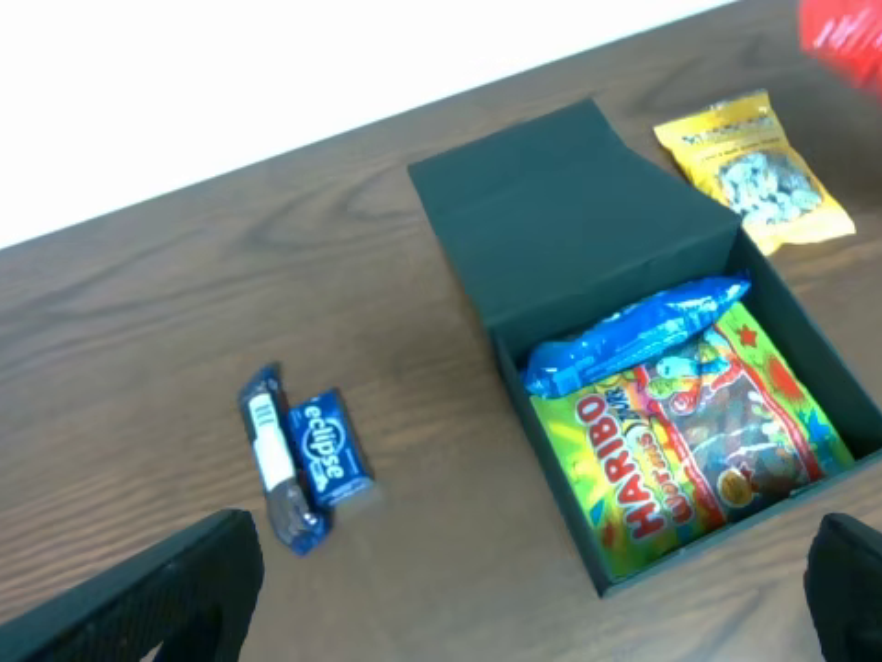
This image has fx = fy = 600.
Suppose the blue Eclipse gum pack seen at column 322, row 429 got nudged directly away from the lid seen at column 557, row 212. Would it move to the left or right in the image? Left
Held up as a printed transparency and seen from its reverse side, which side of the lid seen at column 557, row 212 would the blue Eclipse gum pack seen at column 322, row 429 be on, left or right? Right
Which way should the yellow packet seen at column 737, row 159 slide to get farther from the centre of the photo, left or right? Right
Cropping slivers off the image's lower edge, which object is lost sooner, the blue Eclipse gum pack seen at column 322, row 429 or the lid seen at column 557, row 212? The blue Eclipse gum pack
